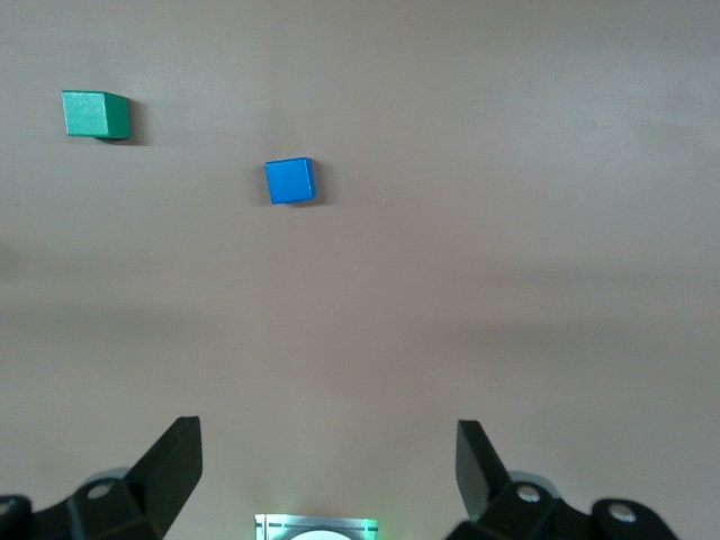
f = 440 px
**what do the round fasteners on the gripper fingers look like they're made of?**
they look like they're made of metal.

**What's the distance from my viewpoint to pixel x=449, y=272?**
Estimated at 23.2 inches.

**Depth reading at the green block at x=96, y=114?**
Somewhere near 19.2 inches.

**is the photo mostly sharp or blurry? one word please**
sharp

**From where this photo was taken, how far away is pixel x=612, y=203?**
Roughly 22.3 inches from the viewpoint.

**Camera distance of pixel x=426, y=223?**
Its depth is about 22.6 inches.

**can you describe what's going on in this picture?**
two small blocks, one green and one blue, sit apart on a plain greyish-beige surface. two black gripper fingers reach in from the bottom corners, with a shiny, glowing greenish-white thing between them at the bottom edge. nothing is being held right now.

